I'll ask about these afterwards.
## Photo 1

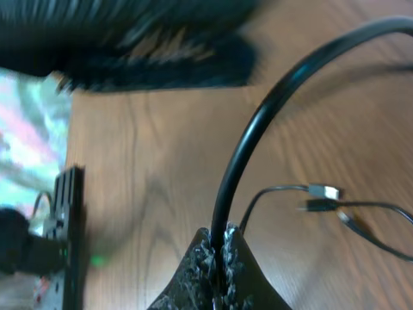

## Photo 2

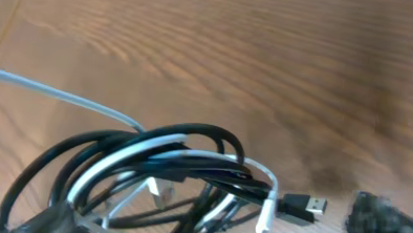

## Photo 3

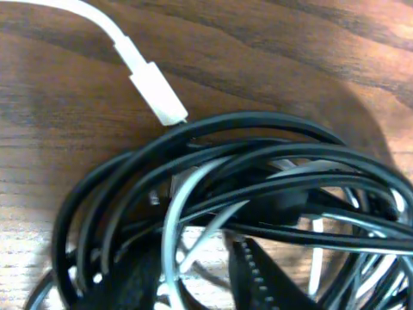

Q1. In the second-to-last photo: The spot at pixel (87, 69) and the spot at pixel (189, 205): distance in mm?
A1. 303

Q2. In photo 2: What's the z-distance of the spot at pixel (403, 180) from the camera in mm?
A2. 251

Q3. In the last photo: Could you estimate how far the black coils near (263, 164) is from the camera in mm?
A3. 80

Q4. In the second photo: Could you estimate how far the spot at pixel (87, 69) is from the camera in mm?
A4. 543

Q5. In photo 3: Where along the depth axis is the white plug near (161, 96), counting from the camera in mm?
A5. 80

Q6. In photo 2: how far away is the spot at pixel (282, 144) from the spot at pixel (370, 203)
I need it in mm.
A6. 227

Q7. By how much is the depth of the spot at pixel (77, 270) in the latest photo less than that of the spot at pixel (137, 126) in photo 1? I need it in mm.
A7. 523

